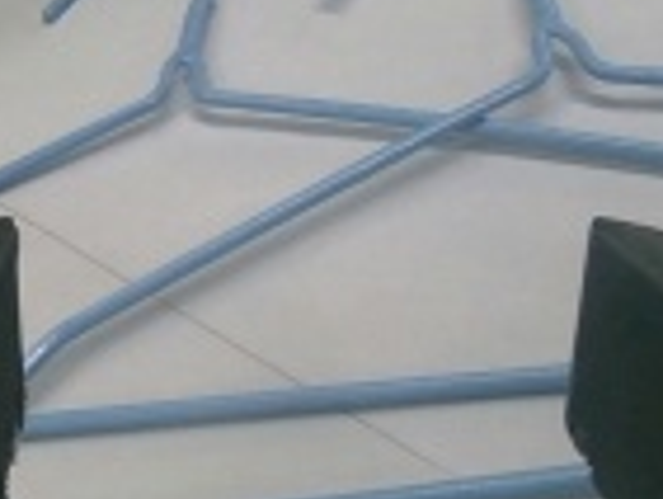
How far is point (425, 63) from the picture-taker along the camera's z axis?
268 mm

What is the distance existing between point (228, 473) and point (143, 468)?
18mm

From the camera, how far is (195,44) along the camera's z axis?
0.288 metres

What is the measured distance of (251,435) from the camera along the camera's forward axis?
202 mm

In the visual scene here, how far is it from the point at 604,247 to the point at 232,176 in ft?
0.519

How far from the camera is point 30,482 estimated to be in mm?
204

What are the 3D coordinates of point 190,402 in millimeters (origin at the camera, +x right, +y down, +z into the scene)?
(-29, 31, 208)

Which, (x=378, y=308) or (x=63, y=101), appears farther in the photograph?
(x=63, y=101)

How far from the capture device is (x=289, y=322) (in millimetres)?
219

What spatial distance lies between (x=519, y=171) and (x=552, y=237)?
0.069ft

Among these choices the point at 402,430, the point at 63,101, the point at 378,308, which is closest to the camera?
the point at 402,430

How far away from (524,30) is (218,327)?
0.114m

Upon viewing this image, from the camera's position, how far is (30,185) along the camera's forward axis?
265 millimetres

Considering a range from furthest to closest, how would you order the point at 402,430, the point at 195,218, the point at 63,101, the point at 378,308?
1. the point at 63,101
2. the point at 195,218
3. the point at 378,308
4. the point at 402,430

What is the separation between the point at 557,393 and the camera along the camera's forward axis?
0.197 metres

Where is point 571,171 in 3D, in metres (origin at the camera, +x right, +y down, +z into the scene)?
(0.052, -0.017, 0.233)

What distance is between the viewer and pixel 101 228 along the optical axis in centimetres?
24.9

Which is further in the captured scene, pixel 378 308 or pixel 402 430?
pixel 378 308

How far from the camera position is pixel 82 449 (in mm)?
207

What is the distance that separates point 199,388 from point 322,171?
2.55 inches

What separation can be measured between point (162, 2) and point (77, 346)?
5.12 inches

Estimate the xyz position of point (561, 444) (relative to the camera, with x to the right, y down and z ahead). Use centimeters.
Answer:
(4.1, 3.5, 19.0)
